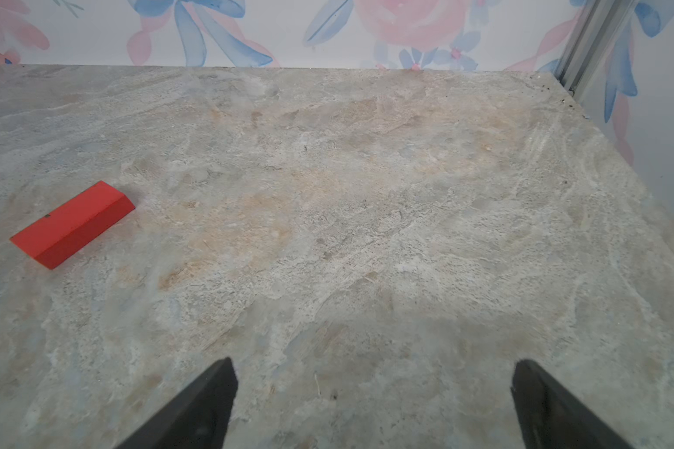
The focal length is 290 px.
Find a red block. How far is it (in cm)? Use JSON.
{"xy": [56, 236], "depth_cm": 19.5}
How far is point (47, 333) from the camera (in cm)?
17.3
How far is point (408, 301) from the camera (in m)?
0.194
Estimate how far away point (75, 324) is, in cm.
17.7
